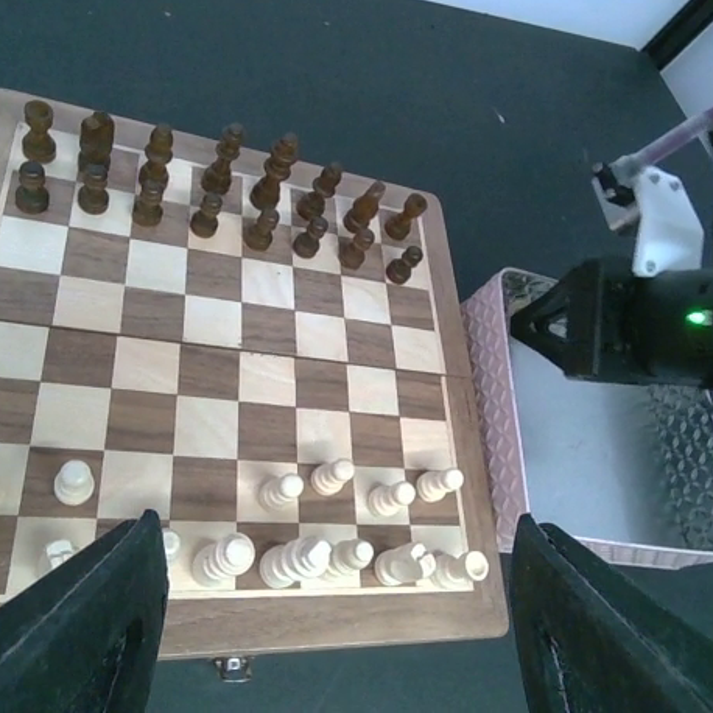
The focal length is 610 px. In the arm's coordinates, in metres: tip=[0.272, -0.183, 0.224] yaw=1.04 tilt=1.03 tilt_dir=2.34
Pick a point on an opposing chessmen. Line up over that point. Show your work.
Opposing chessmen: pixel (402, 268)
Going straight down, the gripper lands at: (145, 641)
Gap right in the image ≈ 0.114 m
Gap up in the image ≈ 0.208 m
Image right, in the arm's axes = (cos(yaw), sin(yaw)) = (cos(1.04), sin(1.04)) = (0.506, 0.862)
Image up, in the arm's axes = (-sin(yaw), cos(yaw)) = (-0.862, 0.506)
Move = gap right × image right + gap up × image up = 0.114 × (0.506, 0.862) + 0.208 × (-0.862, 0.506) = (-0.122, 0.204) m
Target = tip + move = (0.272, -0.183) + (-0.122, 0.204) = (0.150, 0.021) m
Distance to move = √((-0.122)² + 0.204²) = 0.238 m
Lined up before the move (within 0.02 m)? 0.238 ≥ 0.02, so no
